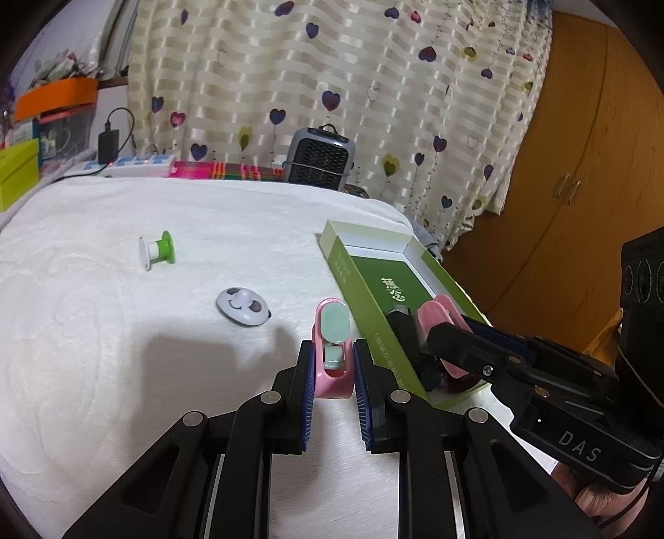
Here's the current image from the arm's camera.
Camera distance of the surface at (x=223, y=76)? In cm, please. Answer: I'd estimate 44.5 centimeters.
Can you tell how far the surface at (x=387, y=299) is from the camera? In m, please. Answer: Maybe 0.284 meters.
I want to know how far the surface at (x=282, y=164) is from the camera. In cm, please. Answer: Depth: 66.4 centimeters.
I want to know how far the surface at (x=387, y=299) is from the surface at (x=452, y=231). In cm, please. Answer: approx 84.0 centimeters
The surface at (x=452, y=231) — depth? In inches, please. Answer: Looks like 37.9 inches.
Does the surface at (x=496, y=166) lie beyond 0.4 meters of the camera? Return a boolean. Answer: True
